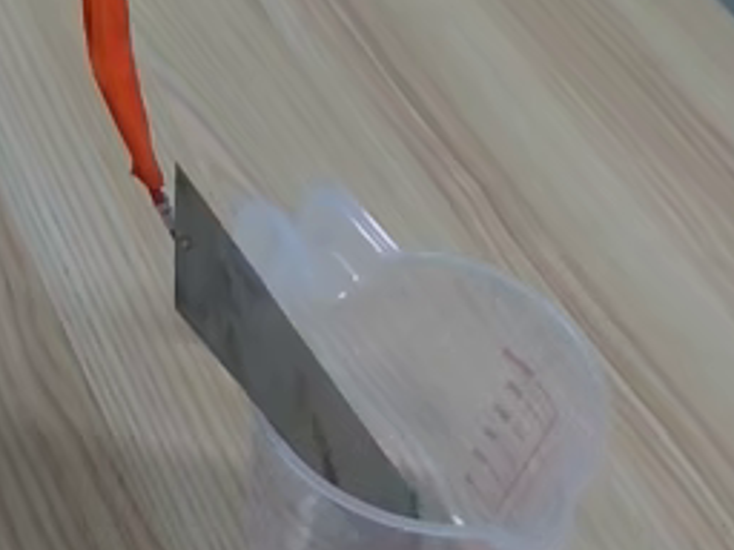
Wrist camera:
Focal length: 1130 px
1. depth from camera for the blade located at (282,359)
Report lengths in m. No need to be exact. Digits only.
0.27
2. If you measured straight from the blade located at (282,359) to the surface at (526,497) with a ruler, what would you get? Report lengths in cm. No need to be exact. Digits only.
8
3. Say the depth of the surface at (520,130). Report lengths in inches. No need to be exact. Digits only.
20
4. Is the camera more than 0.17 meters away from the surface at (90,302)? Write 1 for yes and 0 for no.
1
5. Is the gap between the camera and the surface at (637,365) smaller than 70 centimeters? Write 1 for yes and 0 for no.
1
